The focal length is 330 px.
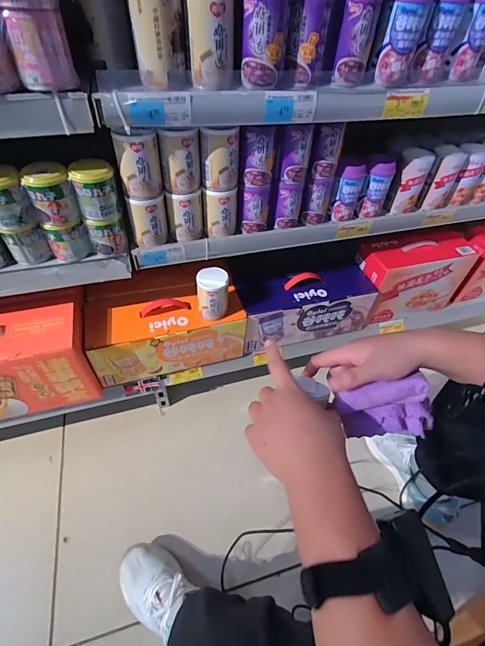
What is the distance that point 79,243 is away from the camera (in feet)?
1.863

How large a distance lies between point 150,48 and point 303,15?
19.9 centimetres

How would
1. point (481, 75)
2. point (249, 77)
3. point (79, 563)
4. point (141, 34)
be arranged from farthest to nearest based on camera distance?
1. point (79, 563)
2. point (481, 75)
3. point (249, 77)
4. point (141, 34)

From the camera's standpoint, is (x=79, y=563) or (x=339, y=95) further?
(x=79, y=563)

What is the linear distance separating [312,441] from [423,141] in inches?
27.32

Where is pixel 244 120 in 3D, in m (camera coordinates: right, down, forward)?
(0.002, -0.292, 0.478)

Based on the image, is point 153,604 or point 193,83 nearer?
point 193,83

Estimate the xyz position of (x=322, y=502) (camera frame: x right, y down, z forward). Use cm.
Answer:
(6.2, 14.1, 26.0)

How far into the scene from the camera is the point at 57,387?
0.665 meters

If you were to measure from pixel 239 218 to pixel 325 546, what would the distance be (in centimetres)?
53.7

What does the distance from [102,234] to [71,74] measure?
8.64 inches

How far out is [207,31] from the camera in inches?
16.28

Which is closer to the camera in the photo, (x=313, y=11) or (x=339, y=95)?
(x=313, y=11)

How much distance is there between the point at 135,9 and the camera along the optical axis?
1.288 ft

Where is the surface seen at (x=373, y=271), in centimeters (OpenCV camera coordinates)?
(31.6, -12.4, 80.5)

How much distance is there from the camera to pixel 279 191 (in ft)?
1.978

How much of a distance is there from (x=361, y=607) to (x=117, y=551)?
0.662m

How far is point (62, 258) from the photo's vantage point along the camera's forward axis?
0.575 m

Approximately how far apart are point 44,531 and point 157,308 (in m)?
0.733

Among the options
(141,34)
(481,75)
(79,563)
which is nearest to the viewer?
(141,34)

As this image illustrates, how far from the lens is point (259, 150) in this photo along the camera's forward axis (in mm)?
534

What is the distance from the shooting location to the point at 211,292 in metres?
0.651

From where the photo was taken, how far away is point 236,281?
816mm
